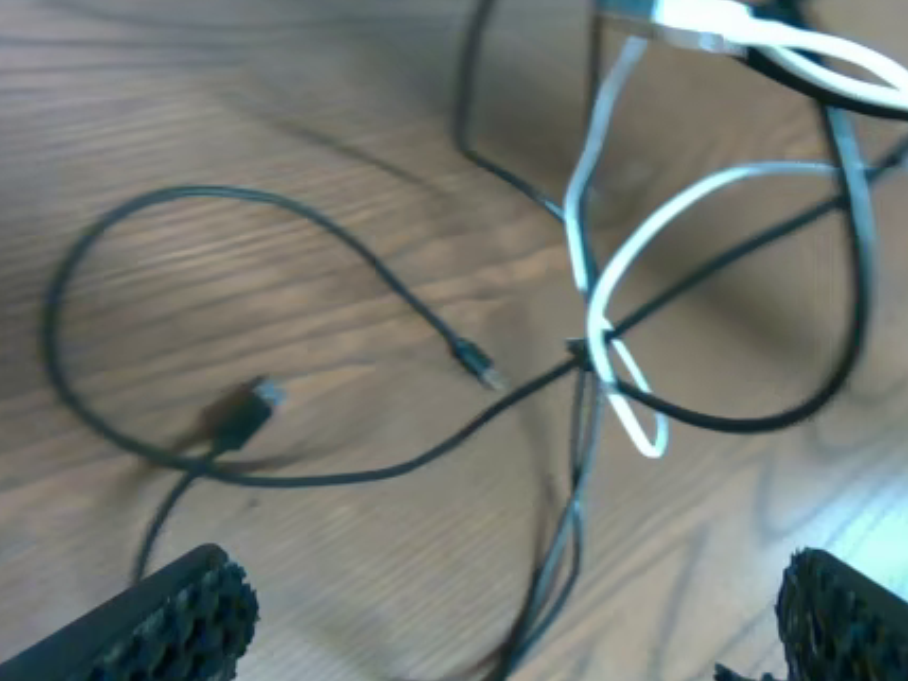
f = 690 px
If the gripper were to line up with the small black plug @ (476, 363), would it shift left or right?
left
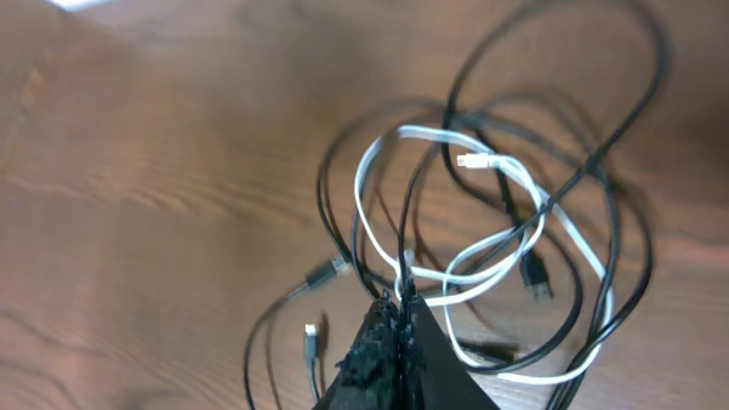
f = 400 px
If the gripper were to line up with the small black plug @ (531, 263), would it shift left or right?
right
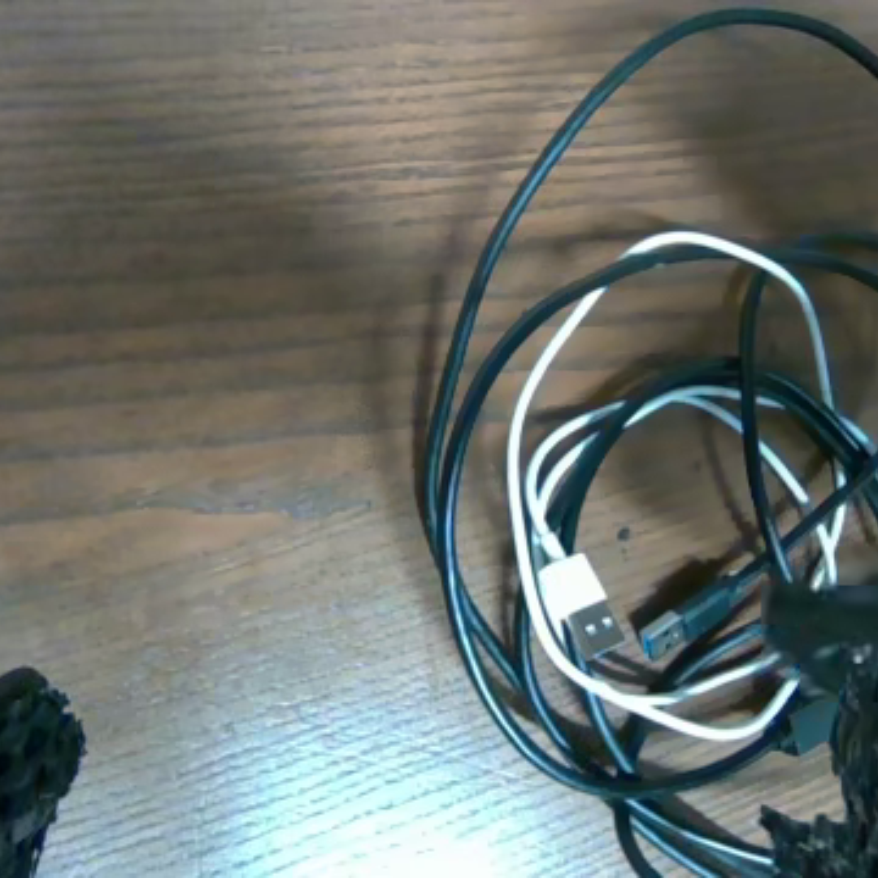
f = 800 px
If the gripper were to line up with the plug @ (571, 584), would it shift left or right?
right
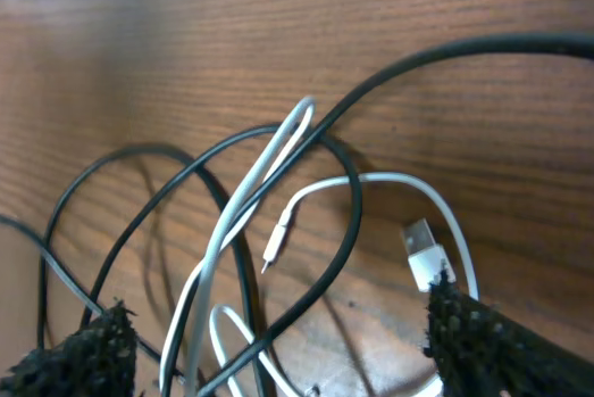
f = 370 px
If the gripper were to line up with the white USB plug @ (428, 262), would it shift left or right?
right
